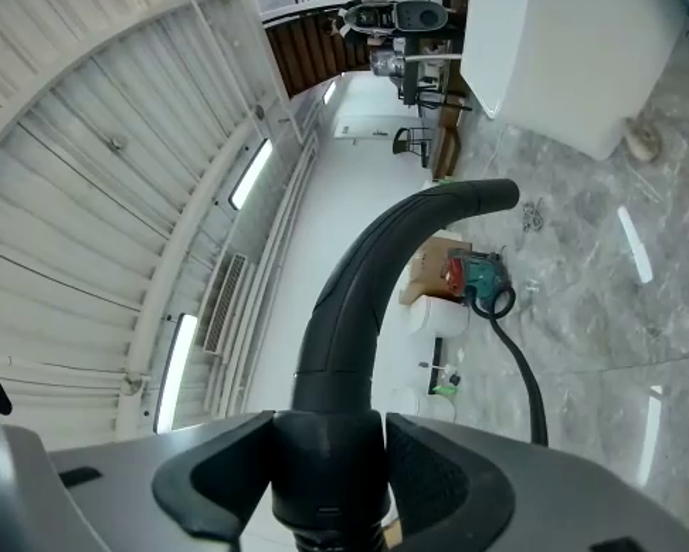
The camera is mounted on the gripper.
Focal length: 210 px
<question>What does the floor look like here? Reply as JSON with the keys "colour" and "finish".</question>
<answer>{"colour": "grey", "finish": "shiny, with a marbled pattern"}</answer>
<question>What's the camera's distance to the point at (481, 281)? Round it.</question>
<answer>About 1.5 m.</answer>
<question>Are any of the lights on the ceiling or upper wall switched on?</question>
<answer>Yes, they're lit.</answer>
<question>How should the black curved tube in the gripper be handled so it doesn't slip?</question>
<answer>Keep a firm, steady grip around its straight end.</answer>
